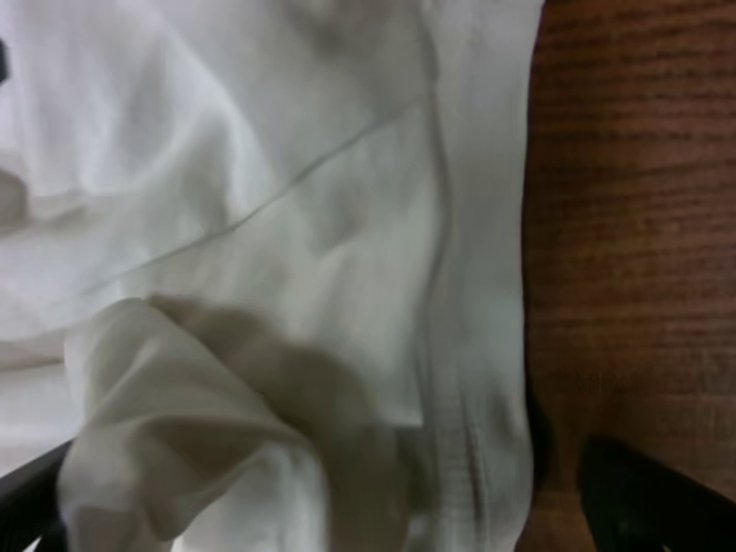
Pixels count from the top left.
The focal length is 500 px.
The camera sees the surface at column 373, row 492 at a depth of 10.2 cm.
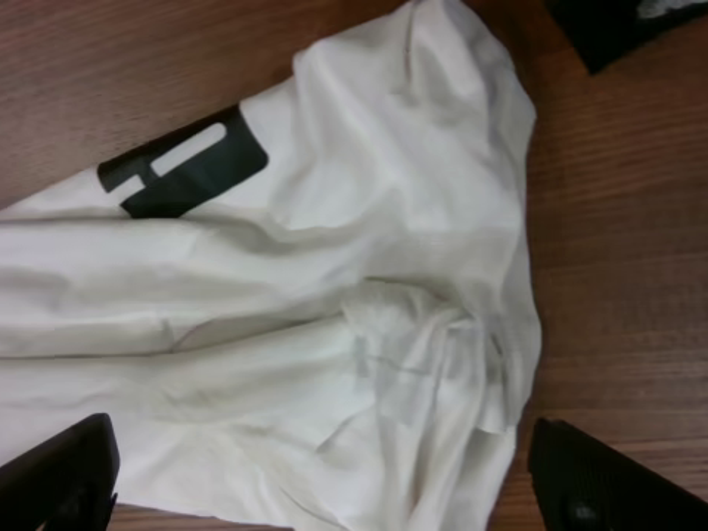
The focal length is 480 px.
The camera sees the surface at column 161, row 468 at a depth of 26.5 cm.
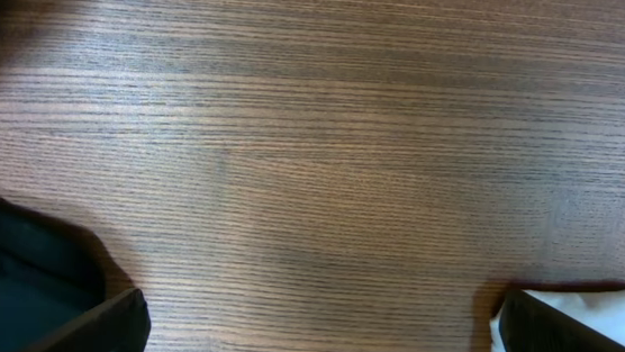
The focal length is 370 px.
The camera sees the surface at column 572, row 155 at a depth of 17.3 cm.
